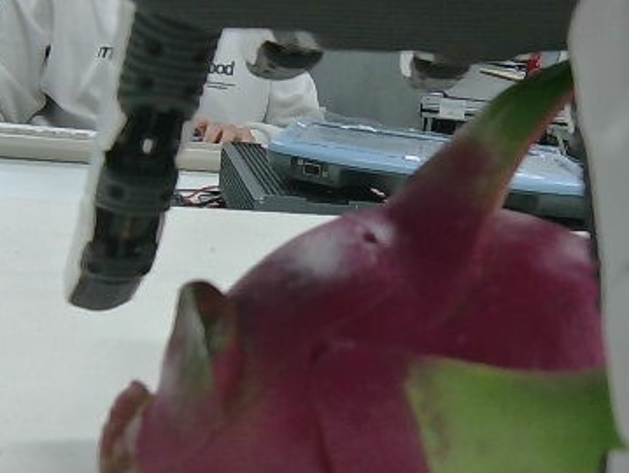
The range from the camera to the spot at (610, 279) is 71 mm.
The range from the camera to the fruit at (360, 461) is 100 mm.
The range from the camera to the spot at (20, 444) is 246 mm.
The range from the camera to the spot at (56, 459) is 240 mm.
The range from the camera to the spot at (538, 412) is 99 mm.
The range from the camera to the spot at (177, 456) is 112 mm.
